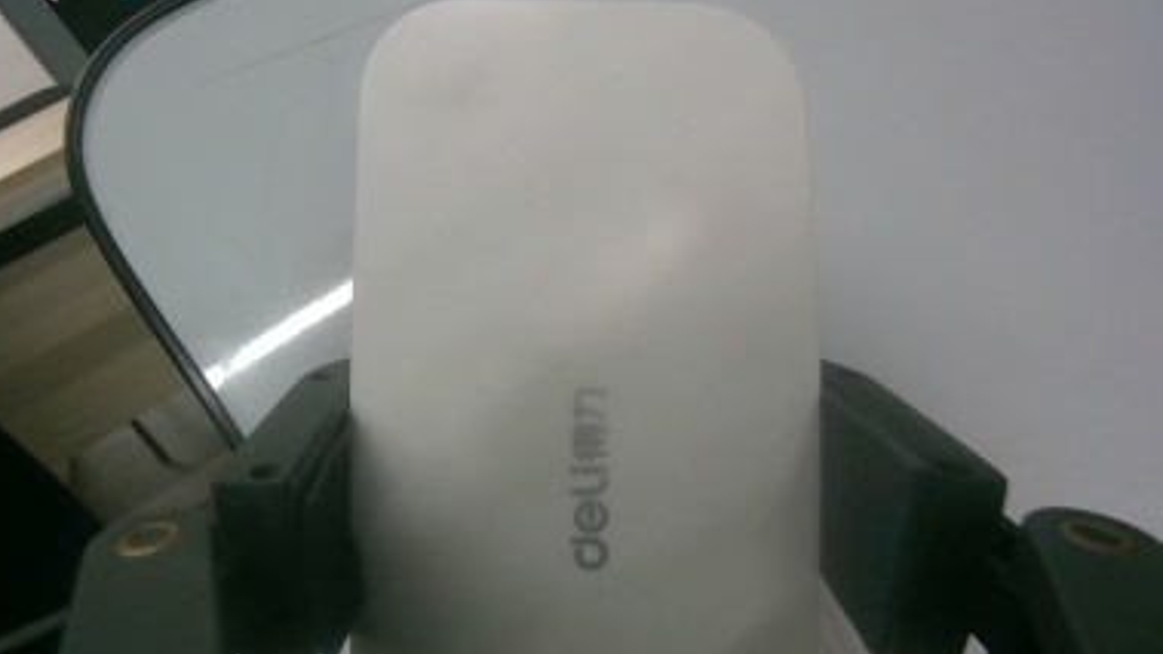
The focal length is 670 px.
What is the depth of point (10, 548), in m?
1.171
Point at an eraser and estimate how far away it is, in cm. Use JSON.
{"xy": [584, 299], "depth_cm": 8.5}
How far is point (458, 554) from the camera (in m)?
0.084
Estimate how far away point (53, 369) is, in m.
1.372
